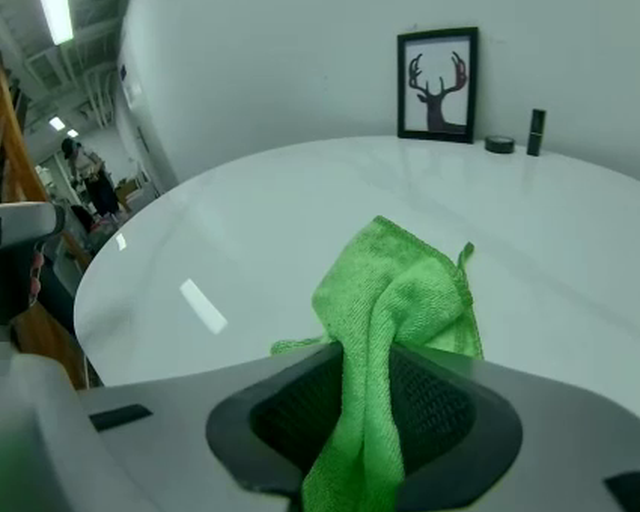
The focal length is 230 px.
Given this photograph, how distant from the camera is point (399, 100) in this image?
14.29 inches

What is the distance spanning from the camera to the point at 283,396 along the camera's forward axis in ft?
0.233

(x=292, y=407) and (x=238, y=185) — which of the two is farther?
(x=238, y=185)

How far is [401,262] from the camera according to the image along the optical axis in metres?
0.120

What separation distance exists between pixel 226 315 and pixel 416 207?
0.691ft

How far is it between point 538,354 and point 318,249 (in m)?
0.190

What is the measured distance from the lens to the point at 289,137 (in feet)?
2.242

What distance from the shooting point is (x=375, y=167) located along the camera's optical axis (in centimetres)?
32.5

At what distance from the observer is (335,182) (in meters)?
0.319

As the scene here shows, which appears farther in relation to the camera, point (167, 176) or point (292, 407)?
point (167, 176)

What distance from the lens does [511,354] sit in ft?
0.317

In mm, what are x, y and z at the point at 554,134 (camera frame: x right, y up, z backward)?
(378, 198, -216)

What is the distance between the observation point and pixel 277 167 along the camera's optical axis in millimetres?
440

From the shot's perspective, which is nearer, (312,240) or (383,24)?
(312,240)

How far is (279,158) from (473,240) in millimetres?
444

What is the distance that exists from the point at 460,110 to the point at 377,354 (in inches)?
16.18

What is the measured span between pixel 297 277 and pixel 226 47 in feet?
3.008

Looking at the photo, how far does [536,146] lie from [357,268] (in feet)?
1.166

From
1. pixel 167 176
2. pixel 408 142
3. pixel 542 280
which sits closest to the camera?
pixel 542 280

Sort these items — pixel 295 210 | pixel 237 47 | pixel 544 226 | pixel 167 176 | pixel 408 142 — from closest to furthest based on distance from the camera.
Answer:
pixel 544 226
pixel 295 210
pixel 408 142
pixel 237 47
pixel 167 176

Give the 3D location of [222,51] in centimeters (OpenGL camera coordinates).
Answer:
(-40.5, 72.9, -64.7)

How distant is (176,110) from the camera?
1241mm

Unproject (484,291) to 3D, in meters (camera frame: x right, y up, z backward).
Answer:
(0.112, -0.027, -0.131)
